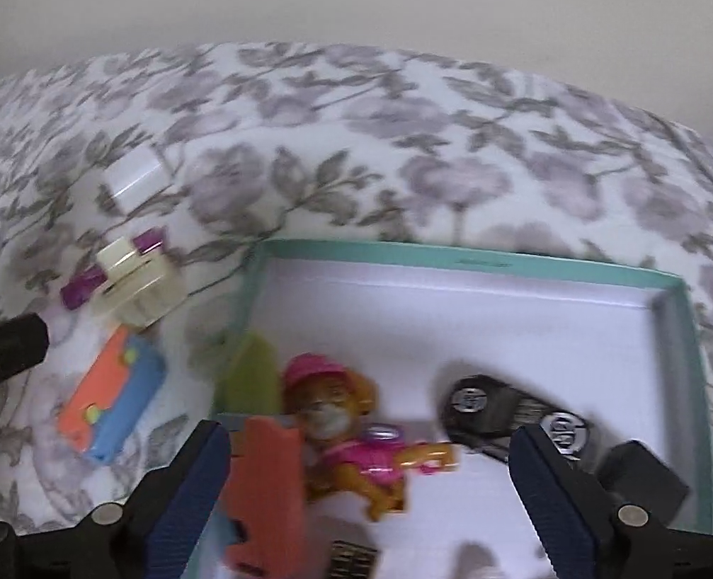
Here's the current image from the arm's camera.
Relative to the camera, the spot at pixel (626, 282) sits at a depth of 202 mm.
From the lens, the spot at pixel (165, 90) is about 371 mm away.
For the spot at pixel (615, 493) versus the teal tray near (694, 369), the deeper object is the teal tray near (694, 369).
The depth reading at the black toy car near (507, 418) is 164 mm.
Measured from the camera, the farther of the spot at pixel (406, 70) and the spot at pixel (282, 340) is the spot at pixel (406, 70).
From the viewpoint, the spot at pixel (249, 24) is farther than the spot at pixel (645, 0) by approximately 146 mm.
